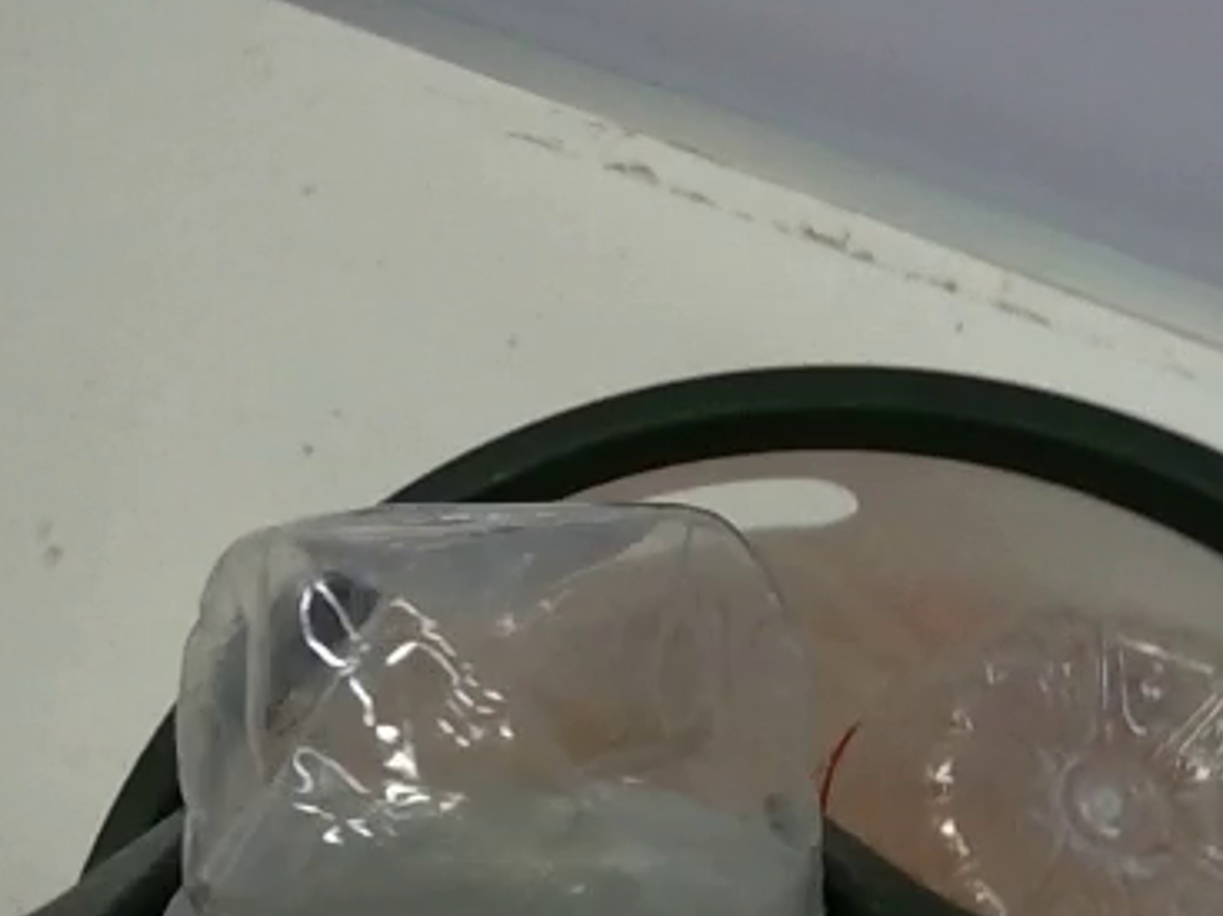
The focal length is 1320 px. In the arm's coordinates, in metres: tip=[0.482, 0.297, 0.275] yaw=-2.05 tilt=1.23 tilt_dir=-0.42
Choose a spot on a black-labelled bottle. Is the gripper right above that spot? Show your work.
Black-labelled bottle: at (484, 721)
Where the gripper would land: (497, 798)
Gap right in the image ≈ 0.003 m
Gap up in the image ≈ 0.000 m
Image right, in the arm's axes = (cos(yaw), sin(yaw)) = (cos(-2.05), sin(-2.05)) = (-0.461, -0.887)
Image up, in the arm's axes = (-sin(yaw), cos(yaw)) = (0.887, -0.461)
Move = gap right · image right + gap up · image up = 0.003 · (-0.461, -0.887) + 0.000 · (0.887, -0.461) = (-0.001, -0.003) m
Target = tip + move = (0.482, 0.297) + (-0.001, -0.003) = (0.481, 0.294) m
Length of the move = √((-0.001)² + (-0.003)²) = 0.003 m
Lined up (within 0.02 m)? 0.003 < 0.02, so yes
